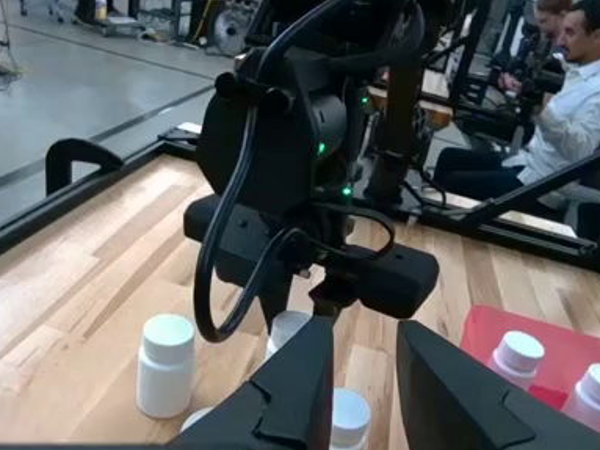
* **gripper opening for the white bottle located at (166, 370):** 0.038 m
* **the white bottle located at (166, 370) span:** 0.078 m
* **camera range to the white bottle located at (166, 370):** 0.354 m
